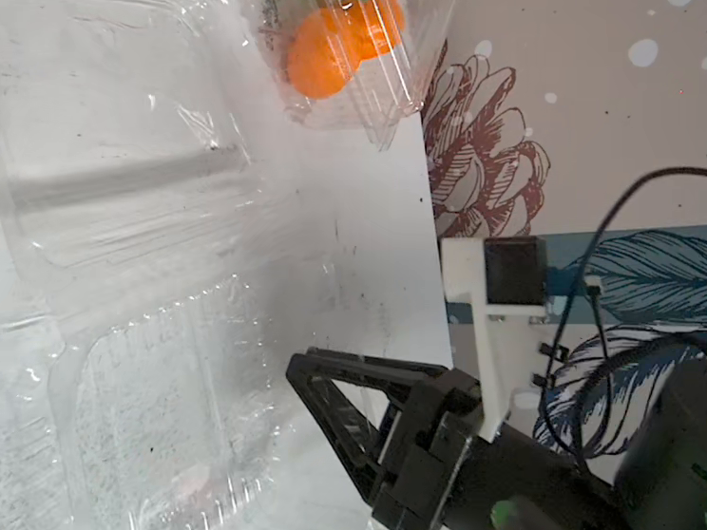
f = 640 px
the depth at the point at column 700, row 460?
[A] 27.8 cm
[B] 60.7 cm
A
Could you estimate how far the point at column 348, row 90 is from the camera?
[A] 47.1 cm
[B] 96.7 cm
A
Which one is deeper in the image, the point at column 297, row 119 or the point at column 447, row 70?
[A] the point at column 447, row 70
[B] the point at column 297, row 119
A
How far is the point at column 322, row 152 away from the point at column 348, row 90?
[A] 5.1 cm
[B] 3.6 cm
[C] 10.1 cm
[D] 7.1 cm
A
